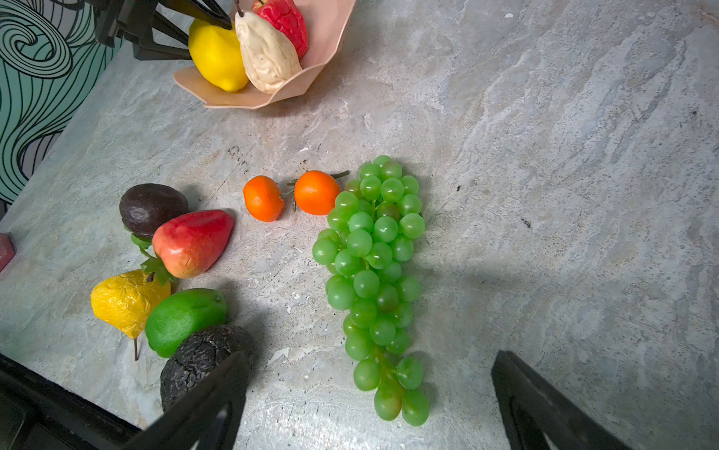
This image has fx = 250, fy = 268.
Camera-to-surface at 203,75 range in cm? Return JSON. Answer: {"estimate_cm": 31.6}
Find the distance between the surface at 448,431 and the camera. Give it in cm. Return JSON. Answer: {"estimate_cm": 16.7}
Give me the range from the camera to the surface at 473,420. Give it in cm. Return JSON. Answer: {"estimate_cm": 16.6}
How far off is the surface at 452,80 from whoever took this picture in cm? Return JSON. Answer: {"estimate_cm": 27.3}
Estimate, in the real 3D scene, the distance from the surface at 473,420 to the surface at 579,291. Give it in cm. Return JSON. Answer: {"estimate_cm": 10.9}
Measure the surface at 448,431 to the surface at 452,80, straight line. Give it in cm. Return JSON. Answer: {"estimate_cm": 29.4}
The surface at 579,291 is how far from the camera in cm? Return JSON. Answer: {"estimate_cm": 17.5}
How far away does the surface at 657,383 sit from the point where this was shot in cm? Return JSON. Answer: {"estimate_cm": 14.8}
